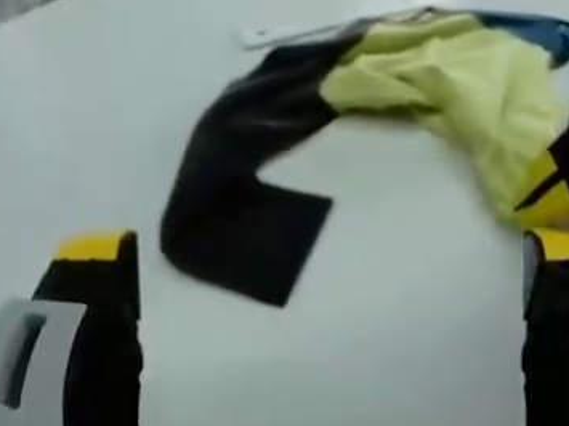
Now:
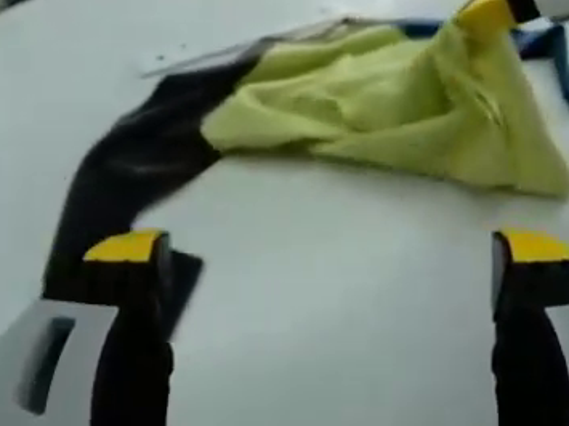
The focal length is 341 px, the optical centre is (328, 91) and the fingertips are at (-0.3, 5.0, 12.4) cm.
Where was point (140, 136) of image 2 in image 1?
[256, 100]
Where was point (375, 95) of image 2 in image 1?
[468, 72]
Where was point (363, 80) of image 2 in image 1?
[455, 59]
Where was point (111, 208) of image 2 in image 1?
[234, 163]
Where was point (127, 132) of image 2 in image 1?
[244, 95]
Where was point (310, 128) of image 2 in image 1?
[416, 95]
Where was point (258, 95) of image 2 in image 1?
[368, 65]
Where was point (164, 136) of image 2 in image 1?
[281, 99]
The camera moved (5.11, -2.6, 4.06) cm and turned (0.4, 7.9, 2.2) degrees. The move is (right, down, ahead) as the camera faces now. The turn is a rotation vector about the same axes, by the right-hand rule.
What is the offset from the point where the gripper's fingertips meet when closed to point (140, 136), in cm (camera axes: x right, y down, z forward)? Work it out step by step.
Match in image 1: (256, 100)
Lens distortion: too large to triangulate
Estimated depth: about 24.8 cm
Right of the camera: about -15.5 cm
Down from the camera: about 3.7 cm
Offset = (right, down, depth) - fingertips = (-15.5, 3.7, 24.8) - (-0.3, 5.0, 12.4) = (-15.2, -1.3, 12.4) cm
Between the fingers? no
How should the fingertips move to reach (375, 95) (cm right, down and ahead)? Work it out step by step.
Match in image 1: (468, 72)
Lens distortion: too large to triangulate
Estimated depth: about 27.3 cm
Right of the camera = (x - centre x) * depth / focal length = (375 - 328) * 27.3 / 341 = 3.8 cm
Down from the camera = (y - centre y) * depth / focal length = (95 - 91) * 27.3 / 341 = 0.3 cm
Offset = (right, down, depth) - fingertips = (3.8, 0.3, 27.3) - (-0.3, 5.0, 12.4) = (4.1, -4.7, 14.9) cm
Between the fingers? no
